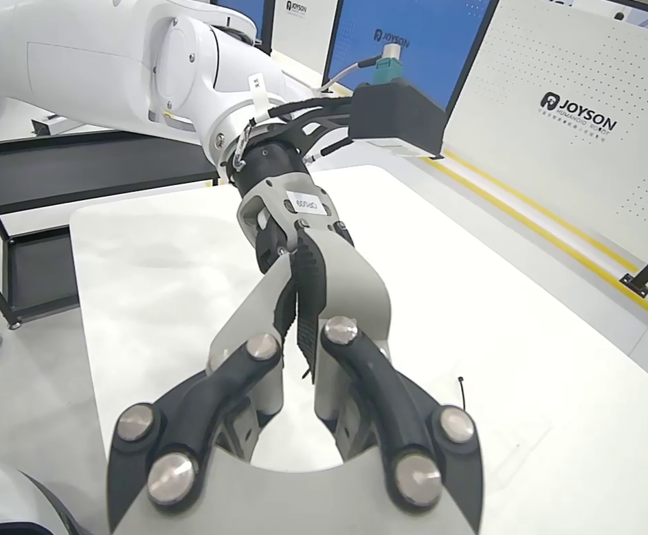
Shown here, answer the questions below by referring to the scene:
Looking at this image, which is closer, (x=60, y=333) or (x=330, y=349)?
(x=330, y=349)

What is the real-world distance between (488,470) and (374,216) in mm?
366

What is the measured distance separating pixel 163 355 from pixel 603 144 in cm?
189.8

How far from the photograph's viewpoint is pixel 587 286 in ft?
4.970

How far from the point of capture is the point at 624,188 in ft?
4.724

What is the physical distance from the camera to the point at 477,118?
1.787m

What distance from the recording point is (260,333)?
0.273 feet

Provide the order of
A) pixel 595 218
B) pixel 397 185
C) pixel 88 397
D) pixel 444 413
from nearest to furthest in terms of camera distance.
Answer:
pixel 444 413
pixel 397 185
pixel 88 397
pixel 595 218

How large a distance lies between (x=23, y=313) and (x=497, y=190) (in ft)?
6.709

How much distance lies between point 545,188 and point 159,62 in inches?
75.89

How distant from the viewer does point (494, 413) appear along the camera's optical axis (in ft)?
1.186

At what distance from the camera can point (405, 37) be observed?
1.890 metres

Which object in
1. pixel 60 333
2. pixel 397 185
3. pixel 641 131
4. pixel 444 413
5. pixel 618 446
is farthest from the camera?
pixel 641 131

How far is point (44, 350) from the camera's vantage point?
78.6cm

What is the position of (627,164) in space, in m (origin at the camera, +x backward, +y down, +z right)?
(-1.401, -0.438, 1.324)

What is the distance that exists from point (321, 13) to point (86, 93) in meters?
2.769

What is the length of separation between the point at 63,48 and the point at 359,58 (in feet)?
7.829

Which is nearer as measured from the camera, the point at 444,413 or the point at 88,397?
the point at 444,413

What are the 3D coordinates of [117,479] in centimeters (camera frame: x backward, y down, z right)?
(-6.0, 3.8, -3.7)

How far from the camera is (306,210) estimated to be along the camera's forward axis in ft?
0.731

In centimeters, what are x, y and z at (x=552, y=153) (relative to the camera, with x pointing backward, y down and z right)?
(-159.4, -54.6, 112.0)

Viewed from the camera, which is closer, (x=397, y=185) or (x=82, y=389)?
(x=397, y=185)

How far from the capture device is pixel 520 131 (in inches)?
65.28
